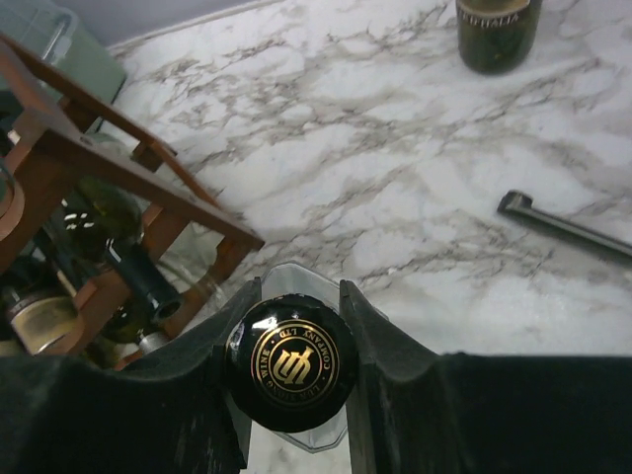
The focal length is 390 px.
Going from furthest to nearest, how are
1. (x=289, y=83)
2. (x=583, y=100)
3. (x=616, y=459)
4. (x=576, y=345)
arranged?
(x=289, y=83) > (x=583, y=100) > (x=576, y=345) > (x=616, y=459)

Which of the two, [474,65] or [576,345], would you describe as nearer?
[576,345]

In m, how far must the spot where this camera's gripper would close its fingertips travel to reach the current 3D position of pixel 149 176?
0.209

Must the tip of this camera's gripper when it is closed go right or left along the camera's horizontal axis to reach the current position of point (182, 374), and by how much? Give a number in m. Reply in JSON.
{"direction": "left", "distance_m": 0.017}

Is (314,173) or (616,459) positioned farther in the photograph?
(314,173)

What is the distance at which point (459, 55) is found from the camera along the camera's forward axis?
43.1 cm

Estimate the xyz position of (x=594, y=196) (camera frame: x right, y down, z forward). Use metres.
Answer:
(0.251, -0.040, 0.347)

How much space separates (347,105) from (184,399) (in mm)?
448

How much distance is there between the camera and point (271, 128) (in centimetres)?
49.6

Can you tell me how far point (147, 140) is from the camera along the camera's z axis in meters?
0.499

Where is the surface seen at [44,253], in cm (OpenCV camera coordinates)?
(-33.5, 1.6, 46.8)

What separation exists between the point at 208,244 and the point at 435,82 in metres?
0.329

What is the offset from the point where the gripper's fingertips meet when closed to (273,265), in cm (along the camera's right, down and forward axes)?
(-4.7, 0.9, 29.6)

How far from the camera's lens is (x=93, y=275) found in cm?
34.2

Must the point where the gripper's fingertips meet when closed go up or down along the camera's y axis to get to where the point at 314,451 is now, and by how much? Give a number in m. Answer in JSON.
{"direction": "down", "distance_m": 0.186}

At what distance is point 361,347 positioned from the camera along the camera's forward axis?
0.090m

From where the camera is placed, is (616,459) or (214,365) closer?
(616,459)

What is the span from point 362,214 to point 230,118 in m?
0.241

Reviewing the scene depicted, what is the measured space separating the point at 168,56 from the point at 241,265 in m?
0.380

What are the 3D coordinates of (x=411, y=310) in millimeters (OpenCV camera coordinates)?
(90, 69, 379)

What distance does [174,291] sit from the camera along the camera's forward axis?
312 mm

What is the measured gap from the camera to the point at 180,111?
1.852 ft

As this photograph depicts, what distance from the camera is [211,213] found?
36.1 cm

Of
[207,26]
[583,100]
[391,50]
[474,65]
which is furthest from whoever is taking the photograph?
[207,26]

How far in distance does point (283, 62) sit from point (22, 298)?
1.451 ft

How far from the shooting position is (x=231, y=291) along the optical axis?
45.5cm

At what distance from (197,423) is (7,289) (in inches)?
21.28
